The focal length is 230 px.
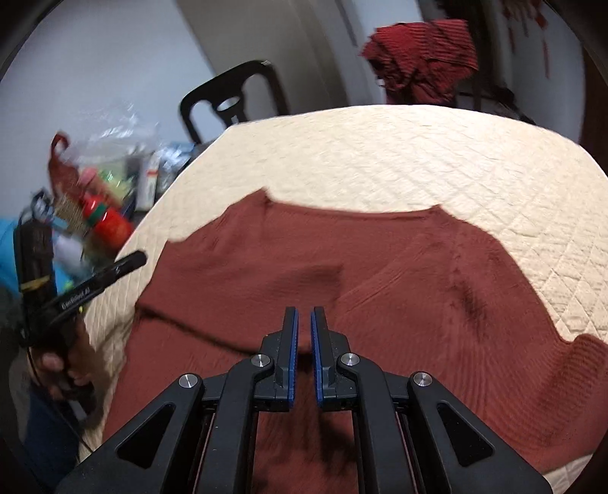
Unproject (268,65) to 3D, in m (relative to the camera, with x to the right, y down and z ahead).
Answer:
(-0.098, -0.562, 0.516)

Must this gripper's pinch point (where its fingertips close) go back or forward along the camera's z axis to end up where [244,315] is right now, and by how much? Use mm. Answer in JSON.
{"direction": "forward", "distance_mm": 44}

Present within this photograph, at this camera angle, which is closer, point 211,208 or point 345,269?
point 345,269

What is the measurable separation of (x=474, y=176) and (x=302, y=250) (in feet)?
0.666

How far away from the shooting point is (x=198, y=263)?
225 mm

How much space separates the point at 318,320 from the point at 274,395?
46 millimetres

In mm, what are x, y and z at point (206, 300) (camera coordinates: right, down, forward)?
(-85, 40, 194)

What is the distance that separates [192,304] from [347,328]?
0.140 m

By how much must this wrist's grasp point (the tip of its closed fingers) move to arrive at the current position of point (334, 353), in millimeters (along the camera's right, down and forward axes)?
(11, 0, -48)

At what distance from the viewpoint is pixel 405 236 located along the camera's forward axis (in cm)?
17.2

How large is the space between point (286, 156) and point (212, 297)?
0.793ft

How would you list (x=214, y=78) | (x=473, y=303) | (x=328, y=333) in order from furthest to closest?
1. (x=214, y=78)
2. (x=473, y=303)
3. (x=328, y=333)

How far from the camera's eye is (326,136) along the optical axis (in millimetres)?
336

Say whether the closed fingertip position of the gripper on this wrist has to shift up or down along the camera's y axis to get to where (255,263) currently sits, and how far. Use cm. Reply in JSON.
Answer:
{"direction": "up", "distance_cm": 3.0}

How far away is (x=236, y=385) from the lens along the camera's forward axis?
0.201ft

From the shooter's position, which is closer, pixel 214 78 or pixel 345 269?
pixel 345 269

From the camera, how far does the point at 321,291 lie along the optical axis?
16.7cm

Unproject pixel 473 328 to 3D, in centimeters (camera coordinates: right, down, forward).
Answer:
(10.6, 4.5, 11.1)

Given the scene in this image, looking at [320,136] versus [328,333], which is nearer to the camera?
[328,333]

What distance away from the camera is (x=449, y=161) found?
21.5cm

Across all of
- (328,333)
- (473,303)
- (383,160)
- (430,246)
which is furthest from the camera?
(383,160)

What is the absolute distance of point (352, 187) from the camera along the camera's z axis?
0.240 meters

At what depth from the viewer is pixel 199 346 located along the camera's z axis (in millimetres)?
171

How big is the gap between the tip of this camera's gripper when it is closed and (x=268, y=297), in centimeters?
5.4

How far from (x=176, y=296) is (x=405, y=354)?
0.207m

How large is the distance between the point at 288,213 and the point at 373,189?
91 millimetres

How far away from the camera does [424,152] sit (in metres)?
0.238
